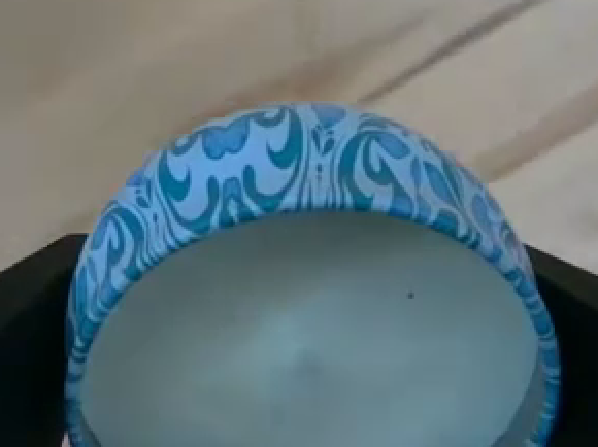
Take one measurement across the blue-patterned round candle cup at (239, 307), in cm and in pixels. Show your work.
Actual size: about 5.5 cm
Edges: (69, 307), (545, 307)
Size in pixels = 545 - 69 = 476 px
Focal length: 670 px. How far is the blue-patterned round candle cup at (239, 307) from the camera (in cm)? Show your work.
Depth = focal length * actual size / size in pixels = 670 * 5.5 / 476 = 7.7 cm
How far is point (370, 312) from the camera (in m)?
0.076
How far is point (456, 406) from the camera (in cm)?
8.1
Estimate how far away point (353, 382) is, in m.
0.079
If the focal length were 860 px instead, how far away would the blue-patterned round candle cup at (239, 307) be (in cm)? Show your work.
Depth = focal length * actual size / size in pixels = 860 * 5.5 / 476 = 9.9 cm
